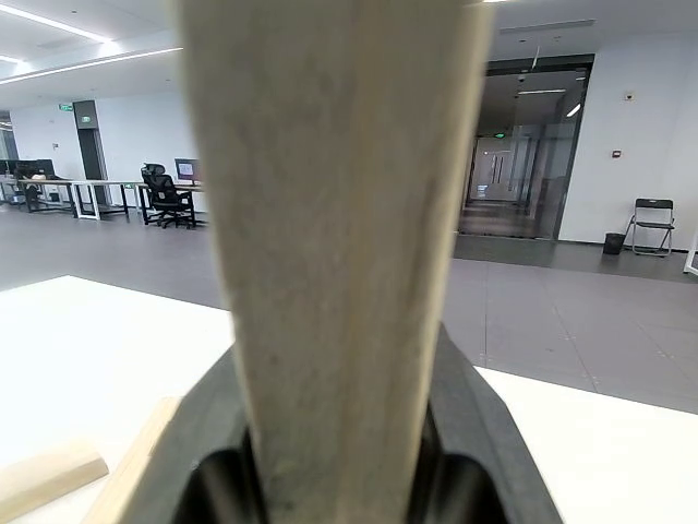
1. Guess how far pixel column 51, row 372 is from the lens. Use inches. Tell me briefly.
The depth is 14.5 in.
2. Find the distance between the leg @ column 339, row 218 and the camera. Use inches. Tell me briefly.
About 1.7 in from the camera.
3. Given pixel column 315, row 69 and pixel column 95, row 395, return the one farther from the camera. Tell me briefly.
Farther: pixel column 95, row 395
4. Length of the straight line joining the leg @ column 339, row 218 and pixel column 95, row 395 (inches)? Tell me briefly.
16.0 in
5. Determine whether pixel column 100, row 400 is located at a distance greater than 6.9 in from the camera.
Yes
